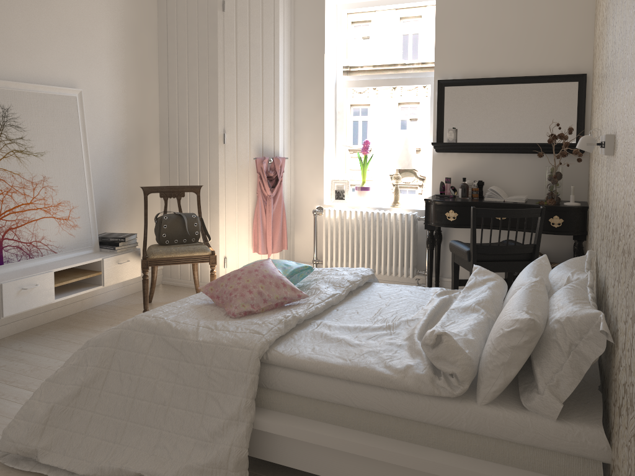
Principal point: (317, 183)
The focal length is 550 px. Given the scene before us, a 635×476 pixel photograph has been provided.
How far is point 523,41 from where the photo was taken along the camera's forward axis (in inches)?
160

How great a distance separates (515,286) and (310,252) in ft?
8.93

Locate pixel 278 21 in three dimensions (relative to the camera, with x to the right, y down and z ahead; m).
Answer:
(-0.32, -1.35, 4.56)

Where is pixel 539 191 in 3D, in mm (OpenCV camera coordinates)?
(1651, 66, 4076)

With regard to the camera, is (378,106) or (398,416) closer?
(398,416)

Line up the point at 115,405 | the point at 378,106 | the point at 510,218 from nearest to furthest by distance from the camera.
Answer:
the point at 115,405 → the point at 510,218 → the point at 378,106

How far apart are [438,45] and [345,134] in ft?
3.78

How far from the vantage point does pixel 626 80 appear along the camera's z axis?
1.51m

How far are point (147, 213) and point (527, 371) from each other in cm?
312

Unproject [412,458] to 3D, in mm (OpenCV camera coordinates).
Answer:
(289, 843, 1674)

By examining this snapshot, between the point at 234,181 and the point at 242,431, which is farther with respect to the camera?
the point at 234,181

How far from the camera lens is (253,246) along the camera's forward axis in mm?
4555

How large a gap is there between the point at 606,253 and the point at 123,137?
3.53 meters

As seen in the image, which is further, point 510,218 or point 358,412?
point 510,218

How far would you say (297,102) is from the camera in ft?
15.9

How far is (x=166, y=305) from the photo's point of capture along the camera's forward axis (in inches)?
96.3

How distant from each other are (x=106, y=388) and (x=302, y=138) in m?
3.05

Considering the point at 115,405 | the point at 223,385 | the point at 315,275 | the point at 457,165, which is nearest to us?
the point at 223,385

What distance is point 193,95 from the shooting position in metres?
4.53

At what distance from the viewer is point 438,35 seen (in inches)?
170

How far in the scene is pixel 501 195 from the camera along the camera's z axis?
394cm

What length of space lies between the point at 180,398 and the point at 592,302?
147 cm

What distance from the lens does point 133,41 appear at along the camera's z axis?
4.38 meters
